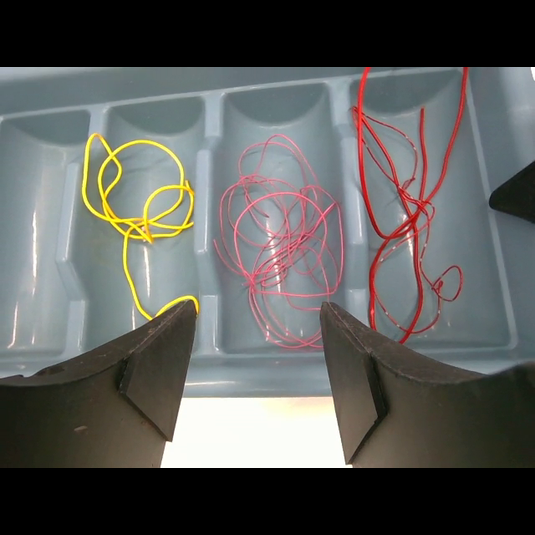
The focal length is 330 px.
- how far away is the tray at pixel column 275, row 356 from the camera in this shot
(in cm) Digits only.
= 25.8
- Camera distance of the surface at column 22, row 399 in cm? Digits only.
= 4.8
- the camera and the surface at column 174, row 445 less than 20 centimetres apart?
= nope
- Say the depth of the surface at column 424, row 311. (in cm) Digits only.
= 29.7
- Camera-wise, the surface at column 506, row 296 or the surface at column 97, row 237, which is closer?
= surface at column 506, row 296
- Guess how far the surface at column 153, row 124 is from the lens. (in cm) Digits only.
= 35.7
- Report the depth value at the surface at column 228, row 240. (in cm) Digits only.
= 32.5
